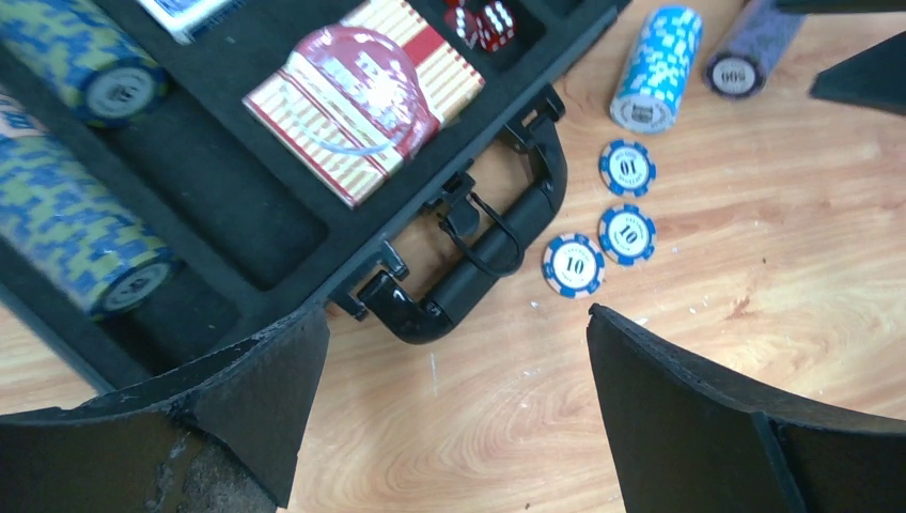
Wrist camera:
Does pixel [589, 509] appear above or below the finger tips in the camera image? In the camera image, pixel [589, 509] is below the finger tips.
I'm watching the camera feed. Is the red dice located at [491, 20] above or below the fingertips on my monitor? The red dice located at [491, 20] appears above the fingertips in the 2D image.
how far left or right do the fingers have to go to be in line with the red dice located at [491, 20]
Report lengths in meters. The TCP must translate sideways to align with the red dice located at [491, 20], by 0.017 m to the right.
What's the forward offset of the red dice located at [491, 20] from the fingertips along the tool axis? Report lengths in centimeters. In the gripper's forward direction, the gap from the tips to the red dice located at [491, 20] measures 17.2 cm.
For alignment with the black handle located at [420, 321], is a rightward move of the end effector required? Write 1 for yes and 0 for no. 0
